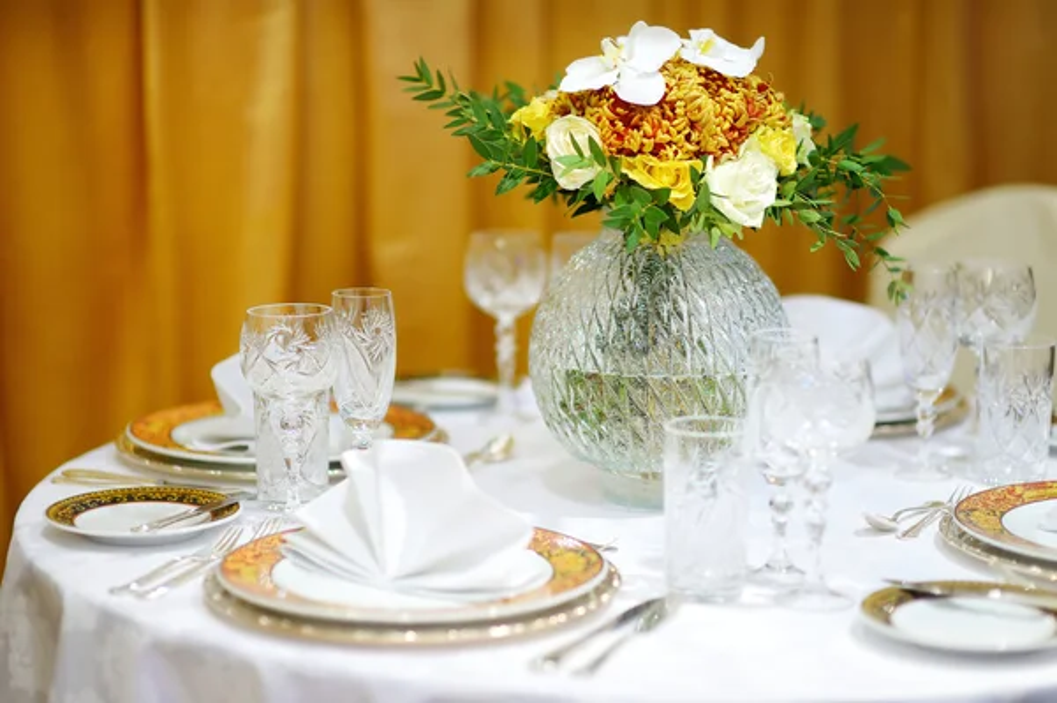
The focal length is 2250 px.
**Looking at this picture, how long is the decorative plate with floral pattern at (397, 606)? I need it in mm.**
295 millimetres.

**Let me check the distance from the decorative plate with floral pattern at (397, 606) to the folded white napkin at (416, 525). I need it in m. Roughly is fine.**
0.10 metres.

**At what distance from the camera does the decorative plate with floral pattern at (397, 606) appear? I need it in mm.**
1725 millimetres.

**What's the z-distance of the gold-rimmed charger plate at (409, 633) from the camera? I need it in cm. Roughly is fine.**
168 centimetres.

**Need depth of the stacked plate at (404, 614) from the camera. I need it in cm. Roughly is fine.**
169 centimetres.

